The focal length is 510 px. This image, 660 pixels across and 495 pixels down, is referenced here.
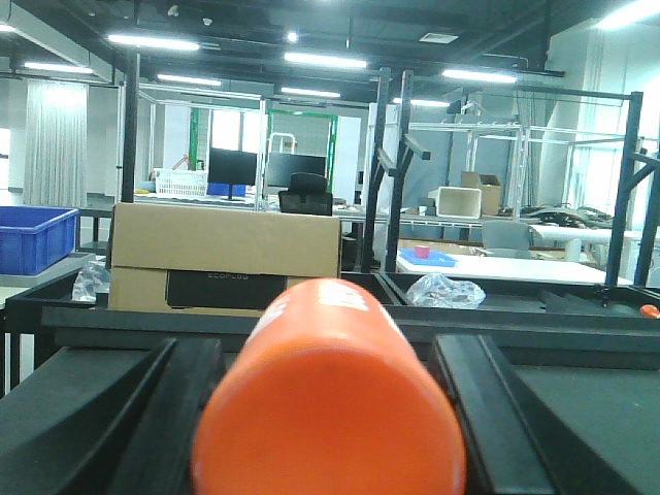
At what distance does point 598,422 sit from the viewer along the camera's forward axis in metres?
0.855

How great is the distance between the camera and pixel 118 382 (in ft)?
0.305

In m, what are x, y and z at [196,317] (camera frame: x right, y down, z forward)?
(-0.236, 0.179, 1.001)

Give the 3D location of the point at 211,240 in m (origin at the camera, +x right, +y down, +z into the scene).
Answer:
(-0.210, 0.031, 1.019)

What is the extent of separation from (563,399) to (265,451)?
1.008m

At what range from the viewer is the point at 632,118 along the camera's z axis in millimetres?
1951

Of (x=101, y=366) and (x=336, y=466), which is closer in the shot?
(x=336, y=466)

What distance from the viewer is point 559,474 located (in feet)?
0.234

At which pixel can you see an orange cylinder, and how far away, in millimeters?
(330, 411), 82 millimeters

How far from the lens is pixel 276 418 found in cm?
8.2

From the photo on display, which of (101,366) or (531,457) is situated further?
(101,366)

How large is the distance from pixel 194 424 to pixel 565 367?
118.1cm

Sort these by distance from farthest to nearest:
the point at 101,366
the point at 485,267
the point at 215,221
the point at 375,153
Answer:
the point at 485,267, the point at 375,153, the point at 215,221, the point at 101,366

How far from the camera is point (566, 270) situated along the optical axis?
8.002ft

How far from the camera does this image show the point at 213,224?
40.14 inches

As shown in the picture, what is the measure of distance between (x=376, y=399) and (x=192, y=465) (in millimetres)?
30

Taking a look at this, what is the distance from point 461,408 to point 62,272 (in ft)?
5.577

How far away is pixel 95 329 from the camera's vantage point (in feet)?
3.236
